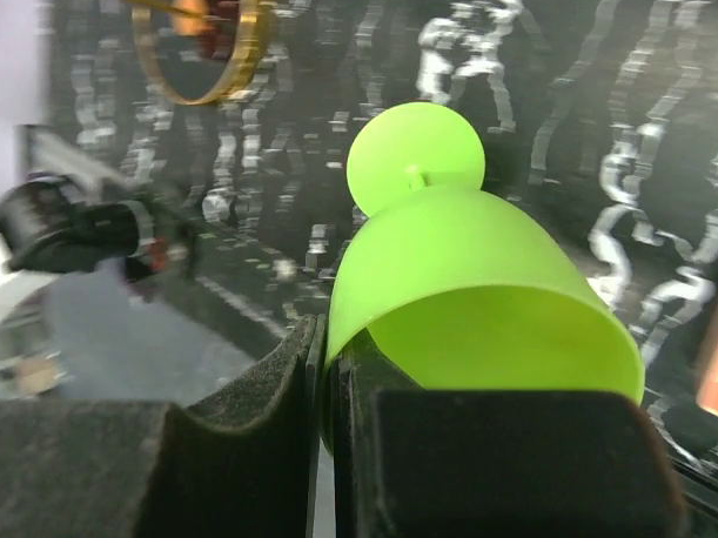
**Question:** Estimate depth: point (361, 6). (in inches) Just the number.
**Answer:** 13.3

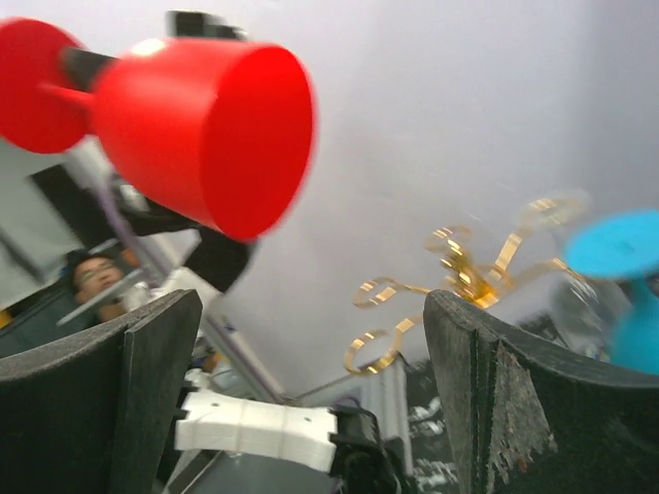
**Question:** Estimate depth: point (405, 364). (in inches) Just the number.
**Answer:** 31.9

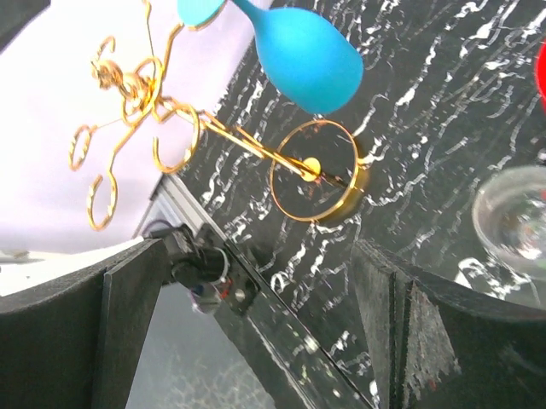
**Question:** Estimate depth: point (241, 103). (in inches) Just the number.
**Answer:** 26.3

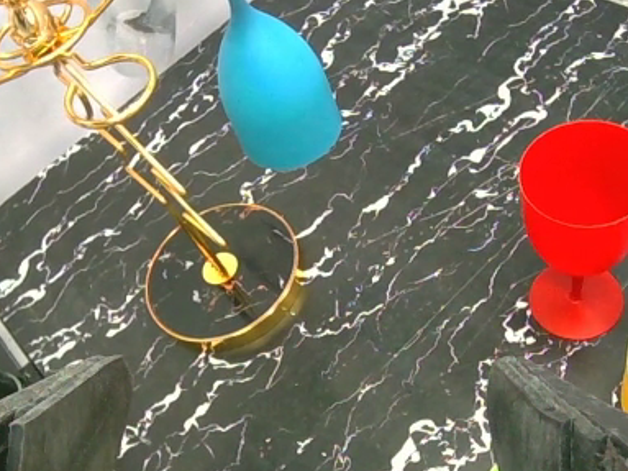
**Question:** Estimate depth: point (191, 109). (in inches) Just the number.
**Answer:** 31.4

